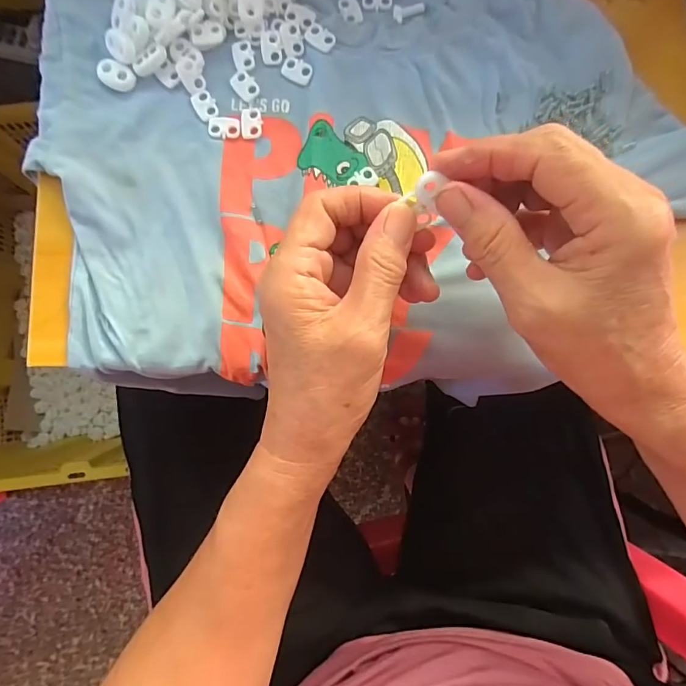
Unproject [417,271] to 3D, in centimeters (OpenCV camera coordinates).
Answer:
(3.7, -3.5, 22.4)

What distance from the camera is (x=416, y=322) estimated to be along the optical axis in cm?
26.8

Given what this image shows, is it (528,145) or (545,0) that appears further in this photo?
(545,0)

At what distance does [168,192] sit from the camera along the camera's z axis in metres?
0.265

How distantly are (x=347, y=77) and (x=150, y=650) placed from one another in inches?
13.29

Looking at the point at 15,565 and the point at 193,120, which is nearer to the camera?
the point at 193,120

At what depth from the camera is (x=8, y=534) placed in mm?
758

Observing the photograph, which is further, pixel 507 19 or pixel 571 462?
pixel 571 462

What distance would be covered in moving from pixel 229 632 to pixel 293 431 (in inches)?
4.28

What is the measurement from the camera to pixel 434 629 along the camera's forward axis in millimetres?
342

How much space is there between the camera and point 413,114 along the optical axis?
274 millimetres

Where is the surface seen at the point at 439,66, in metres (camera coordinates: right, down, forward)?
(0.058, -0.169, 0.275)

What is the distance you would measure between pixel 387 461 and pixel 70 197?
0.644 metres

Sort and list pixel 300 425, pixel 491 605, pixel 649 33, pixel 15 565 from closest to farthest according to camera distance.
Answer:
pixel 300 425, pixel 649 33, pixel 491 605, pixel 15 565

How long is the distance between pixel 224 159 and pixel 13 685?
0.931 m

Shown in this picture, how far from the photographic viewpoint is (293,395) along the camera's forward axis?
20.5 cm

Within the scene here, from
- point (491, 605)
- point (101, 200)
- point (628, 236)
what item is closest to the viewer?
point (628, 236)

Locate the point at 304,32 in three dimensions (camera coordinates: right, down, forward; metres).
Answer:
(-0.024, -0.189, 0.274)

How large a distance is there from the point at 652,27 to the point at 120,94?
336 mm

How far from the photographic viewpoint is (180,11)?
0.261m

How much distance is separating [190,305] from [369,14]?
0.211 meters

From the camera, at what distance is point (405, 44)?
276 mm

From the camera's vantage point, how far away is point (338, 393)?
19.7 centimetres
